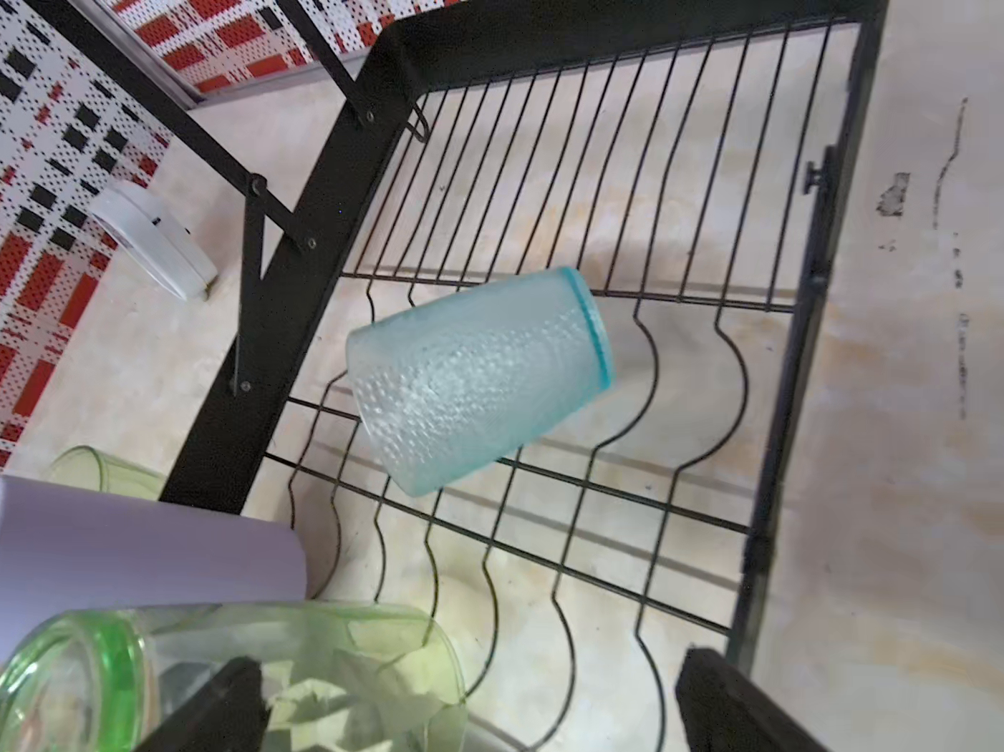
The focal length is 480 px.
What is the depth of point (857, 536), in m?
0.185
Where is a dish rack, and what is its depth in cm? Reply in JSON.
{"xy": [626, 141], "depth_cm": 28.6}
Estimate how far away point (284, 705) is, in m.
0.141
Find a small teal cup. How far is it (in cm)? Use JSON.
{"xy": [473, 370], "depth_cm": 18.7}
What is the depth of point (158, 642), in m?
0.119
